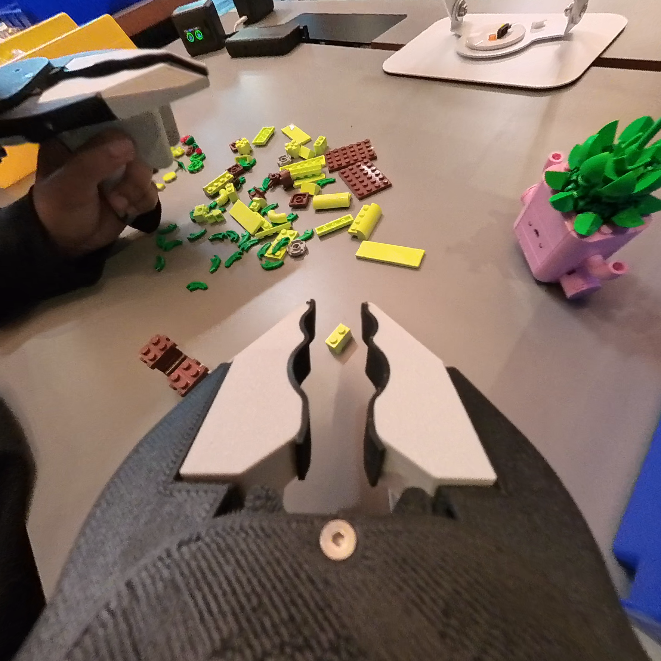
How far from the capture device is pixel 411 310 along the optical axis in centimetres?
19.5

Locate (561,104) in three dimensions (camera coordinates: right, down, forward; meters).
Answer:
(0.211, -0.207, 0.270)

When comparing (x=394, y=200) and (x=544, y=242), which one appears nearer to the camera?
(x=544, y=242)

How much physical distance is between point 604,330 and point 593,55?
1.056 ft

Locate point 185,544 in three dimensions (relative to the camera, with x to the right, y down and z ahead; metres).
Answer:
(-0.024, 0.035, 0.050)

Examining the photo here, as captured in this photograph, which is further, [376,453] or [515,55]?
[515,55]

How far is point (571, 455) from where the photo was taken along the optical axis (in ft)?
0.443

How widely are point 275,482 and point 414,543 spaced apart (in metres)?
0.034

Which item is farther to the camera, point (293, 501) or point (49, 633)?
point (293, 501)

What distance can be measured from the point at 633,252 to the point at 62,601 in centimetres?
27.7

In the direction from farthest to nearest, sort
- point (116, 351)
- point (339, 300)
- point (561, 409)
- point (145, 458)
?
point (116, 351) → point (339, 300) → point (561, 409) → point (145, 458)

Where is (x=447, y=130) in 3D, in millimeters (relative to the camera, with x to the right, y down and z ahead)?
(114, -194, 289)

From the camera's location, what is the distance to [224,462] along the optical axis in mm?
66

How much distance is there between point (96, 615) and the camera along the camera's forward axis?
43 millimetres

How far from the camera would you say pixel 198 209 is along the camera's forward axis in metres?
0.299

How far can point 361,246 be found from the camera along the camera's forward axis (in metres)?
0.230

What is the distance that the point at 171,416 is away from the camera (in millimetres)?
77

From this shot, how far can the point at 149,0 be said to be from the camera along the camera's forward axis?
2.153ft

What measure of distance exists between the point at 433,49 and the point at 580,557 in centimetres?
52.1

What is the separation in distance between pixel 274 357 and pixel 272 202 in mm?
238

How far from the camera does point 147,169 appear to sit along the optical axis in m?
0.258

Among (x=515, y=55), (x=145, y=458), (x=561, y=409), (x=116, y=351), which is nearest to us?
(x=145, y=458)

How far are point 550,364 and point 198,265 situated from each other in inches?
10.56
